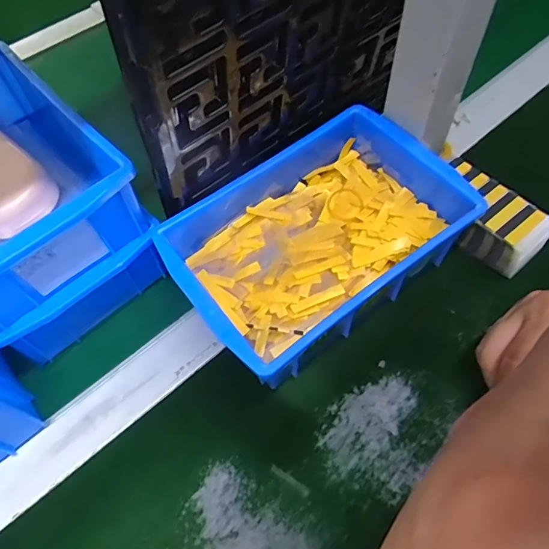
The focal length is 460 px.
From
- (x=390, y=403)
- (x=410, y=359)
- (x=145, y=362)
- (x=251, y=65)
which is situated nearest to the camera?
(x=251, y=65)

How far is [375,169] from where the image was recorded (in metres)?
0.371

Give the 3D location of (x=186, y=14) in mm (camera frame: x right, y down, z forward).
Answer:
(-41, -120, 211)

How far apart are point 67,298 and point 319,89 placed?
0.230 meters

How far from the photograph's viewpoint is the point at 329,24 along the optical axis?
0.946ft

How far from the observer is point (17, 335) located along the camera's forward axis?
0.955ft

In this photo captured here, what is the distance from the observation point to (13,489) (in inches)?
11.69

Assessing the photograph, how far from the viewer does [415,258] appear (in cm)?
29.1

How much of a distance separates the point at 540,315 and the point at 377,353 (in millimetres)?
154

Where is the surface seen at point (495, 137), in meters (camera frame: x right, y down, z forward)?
(0.207, -0.128, 0.429)

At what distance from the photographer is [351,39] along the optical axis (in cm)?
31.4

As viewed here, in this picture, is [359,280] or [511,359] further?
[359,280]

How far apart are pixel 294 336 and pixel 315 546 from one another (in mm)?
125

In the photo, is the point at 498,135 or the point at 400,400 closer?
the point at 400,400

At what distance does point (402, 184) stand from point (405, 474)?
0.701 feet

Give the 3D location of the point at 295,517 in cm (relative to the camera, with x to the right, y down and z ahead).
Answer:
(1.3, 14.8, 27.8)

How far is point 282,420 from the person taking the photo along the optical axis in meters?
0.308

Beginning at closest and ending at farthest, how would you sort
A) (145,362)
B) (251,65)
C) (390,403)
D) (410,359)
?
(251,65) → (390,403) → (145,362) → (410,359)

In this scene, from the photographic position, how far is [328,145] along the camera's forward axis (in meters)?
0.390

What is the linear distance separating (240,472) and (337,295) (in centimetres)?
13.2

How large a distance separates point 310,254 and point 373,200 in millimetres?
71

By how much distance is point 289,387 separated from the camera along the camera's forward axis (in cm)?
31.7

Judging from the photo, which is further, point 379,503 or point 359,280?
point 359,280
